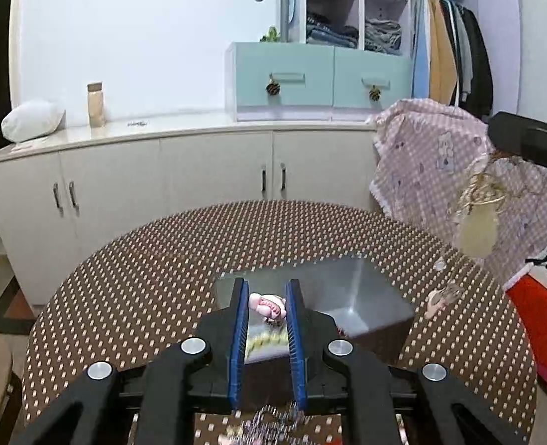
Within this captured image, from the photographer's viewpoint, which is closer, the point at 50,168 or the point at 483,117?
the point at 50,168

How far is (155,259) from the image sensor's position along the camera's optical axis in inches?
15.02

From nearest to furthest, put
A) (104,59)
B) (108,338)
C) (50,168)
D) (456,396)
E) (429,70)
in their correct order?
(456,396)
(108,338)
(50,168)
(429,70)
(104,59)

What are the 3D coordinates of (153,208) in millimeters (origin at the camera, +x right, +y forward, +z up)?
(-413, 1002, 46)

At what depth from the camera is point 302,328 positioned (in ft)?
0.297

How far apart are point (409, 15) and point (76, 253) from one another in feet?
5.418

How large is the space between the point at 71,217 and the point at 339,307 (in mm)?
1021

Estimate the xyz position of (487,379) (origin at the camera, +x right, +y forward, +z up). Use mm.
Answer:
(197, 205, -146)

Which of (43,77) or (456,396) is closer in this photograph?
(456,396)

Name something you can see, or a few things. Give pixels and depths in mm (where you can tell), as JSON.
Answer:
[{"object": "metal box", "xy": [357, 303], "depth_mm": 294}, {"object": "tangled gold chain", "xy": [482, 194]}, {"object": "dotted table", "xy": [145, 273], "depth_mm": 354}, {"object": "pink ornament", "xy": [267, 305]}]

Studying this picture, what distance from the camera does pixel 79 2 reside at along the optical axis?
93.8 centimetres

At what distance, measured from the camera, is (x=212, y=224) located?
1.555 ft

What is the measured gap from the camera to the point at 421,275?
355 mm

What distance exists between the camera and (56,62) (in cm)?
103.9

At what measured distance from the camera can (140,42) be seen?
1113mm

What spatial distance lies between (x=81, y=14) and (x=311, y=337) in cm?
160.3

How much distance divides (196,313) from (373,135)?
989mm

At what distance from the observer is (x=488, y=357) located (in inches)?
8.98
